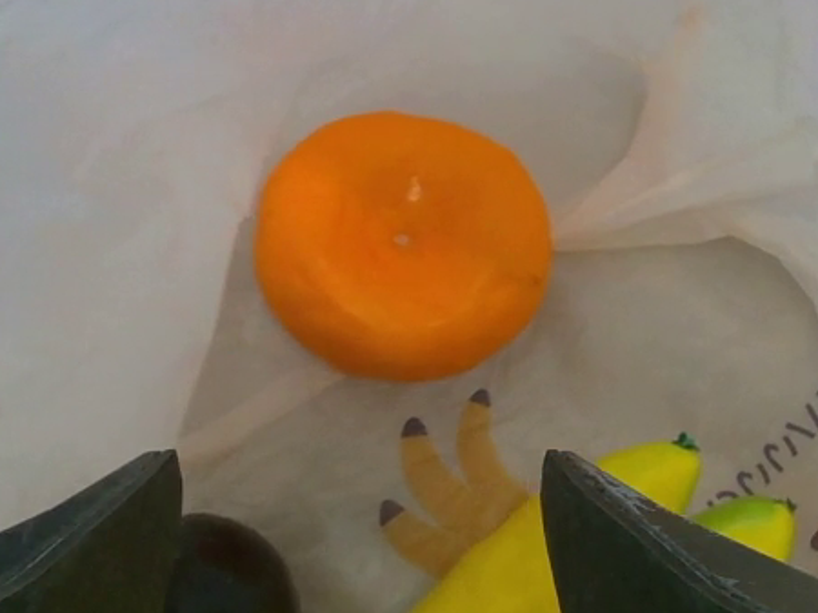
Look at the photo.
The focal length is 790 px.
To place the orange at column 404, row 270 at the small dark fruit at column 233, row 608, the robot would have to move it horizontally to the left in the image.
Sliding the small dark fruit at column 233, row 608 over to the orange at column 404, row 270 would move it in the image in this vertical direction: up.
